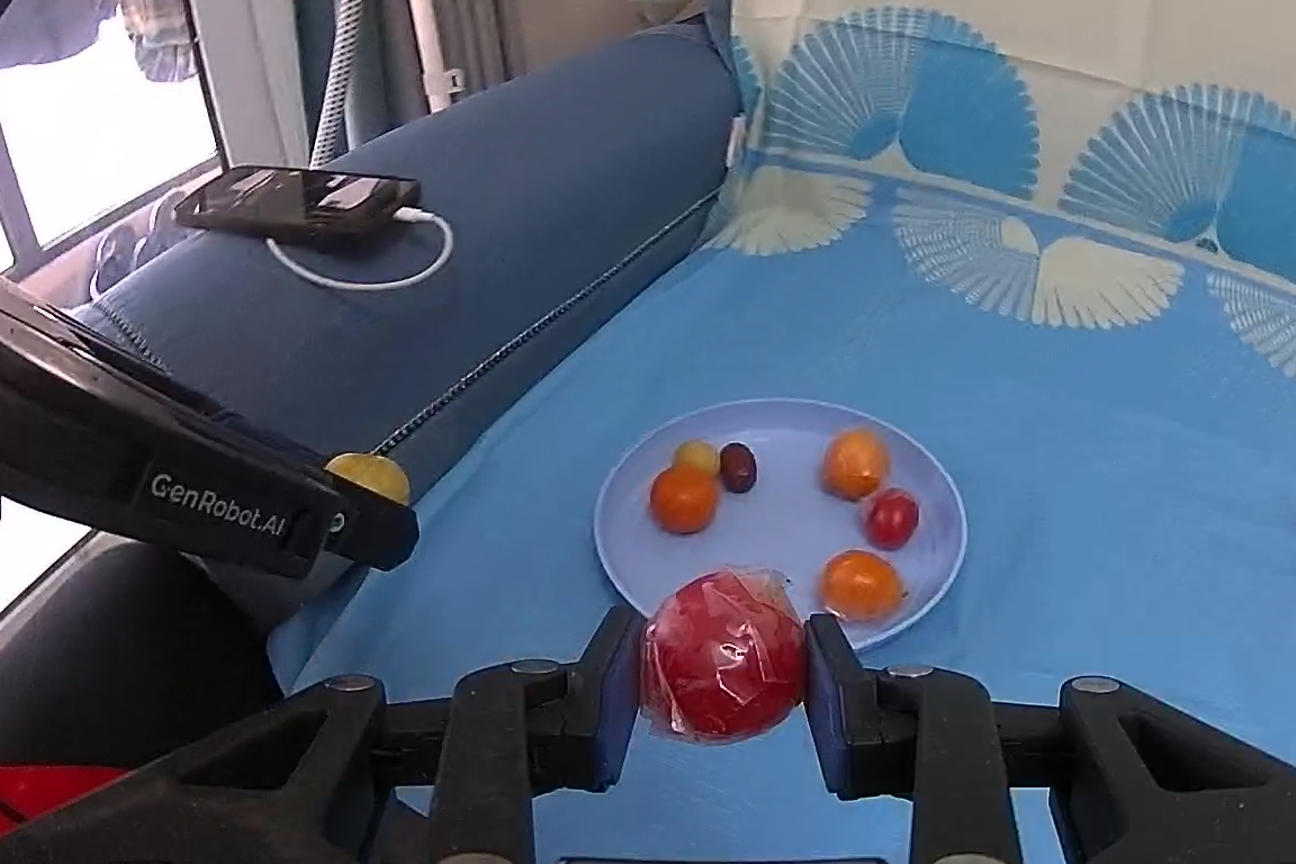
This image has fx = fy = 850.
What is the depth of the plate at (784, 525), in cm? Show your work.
Actual span ≈ 20.3 cm
Edge pixels: (602, 487), (965, 545)
Apparent span = sqrt((965 - 602)^2 + (545 - 487)^2) = 368 px
Depth = focal length * actual span / apparent span = 850 * 20.3 / 368 = 46.9 cm
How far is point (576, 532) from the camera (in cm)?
47.4
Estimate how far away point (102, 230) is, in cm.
191.8
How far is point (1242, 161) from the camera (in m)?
0.617
